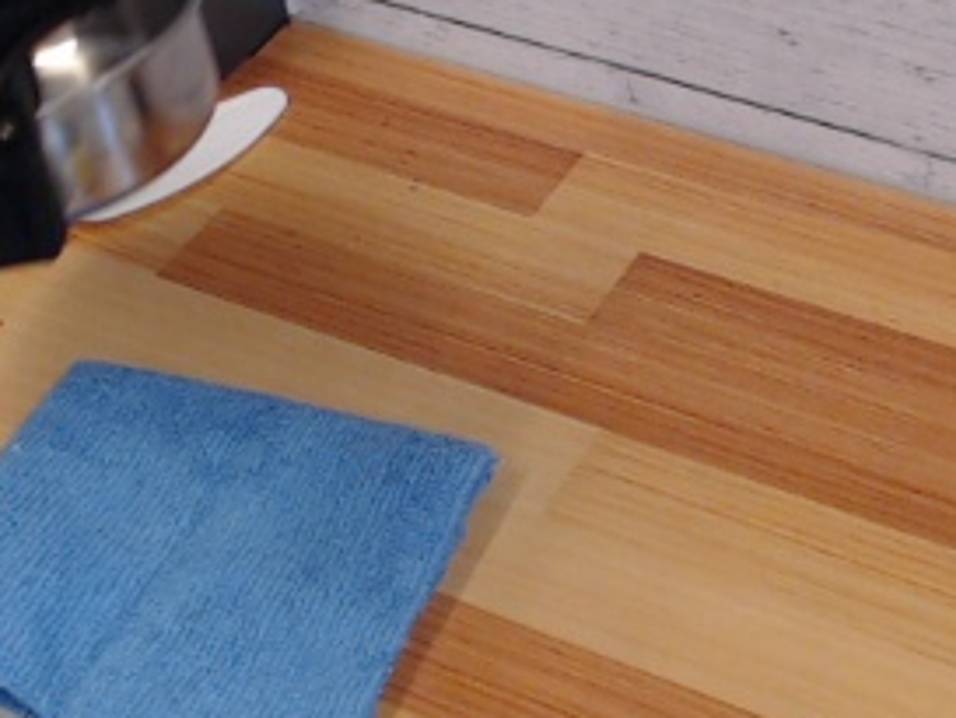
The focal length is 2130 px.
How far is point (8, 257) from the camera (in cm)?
42.4
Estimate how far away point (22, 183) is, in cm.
39.9
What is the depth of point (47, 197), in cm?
40.5
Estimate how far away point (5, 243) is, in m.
0.42
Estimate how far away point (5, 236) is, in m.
0.42
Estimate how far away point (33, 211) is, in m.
0.42
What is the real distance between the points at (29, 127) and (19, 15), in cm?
2.2
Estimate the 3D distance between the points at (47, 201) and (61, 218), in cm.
0.8
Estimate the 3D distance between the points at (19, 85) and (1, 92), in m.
0.004
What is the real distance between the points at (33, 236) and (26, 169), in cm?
2.7
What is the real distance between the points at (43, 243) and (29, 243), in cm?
0.3
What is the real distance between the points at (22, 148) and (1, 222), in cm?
2.8
